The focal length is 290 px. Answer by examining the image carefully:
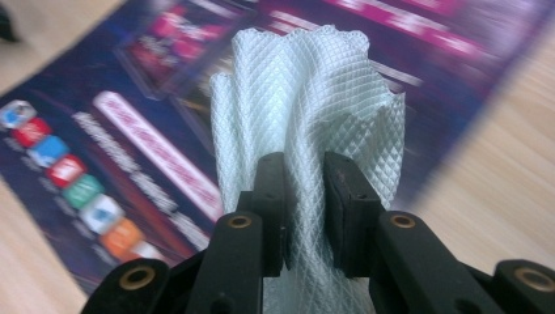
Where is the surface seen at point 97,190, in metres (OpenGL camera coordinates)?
(-0.076, -0.014, -0.120)

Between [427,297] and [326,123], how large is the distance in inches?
2.30

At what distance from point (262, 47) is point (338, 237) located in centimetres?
7.3

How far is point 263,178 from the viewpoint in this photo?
0.267 ft

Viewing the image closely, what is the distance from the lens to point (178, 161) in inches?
4.81

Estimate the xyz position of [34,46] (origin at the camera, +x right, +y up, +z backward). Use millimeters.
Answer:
(-146, 67, -171)

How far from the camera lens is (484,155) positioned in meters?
0.12

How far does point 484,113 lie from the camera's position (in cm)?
12.3

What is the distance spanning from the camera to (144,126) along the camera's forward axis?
0.13 metres

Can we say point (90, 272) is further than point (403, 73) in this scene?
No

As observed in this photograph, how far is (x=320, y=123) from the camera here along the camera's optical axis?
0.09m

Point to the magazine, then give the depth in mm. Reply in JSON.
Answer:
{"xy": [131, 131], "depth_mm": 130}

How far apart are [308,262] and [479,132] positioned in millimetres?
100

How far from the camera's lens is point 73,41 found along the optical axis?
0.17 metres

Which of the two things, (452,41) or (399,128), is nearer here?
(399,128)

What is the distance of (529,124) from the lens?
0.12 metres

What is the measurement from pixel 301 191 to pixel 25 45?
19.9 centimetres

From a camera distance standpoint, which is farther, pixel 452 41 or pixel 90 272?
pixel 452 41
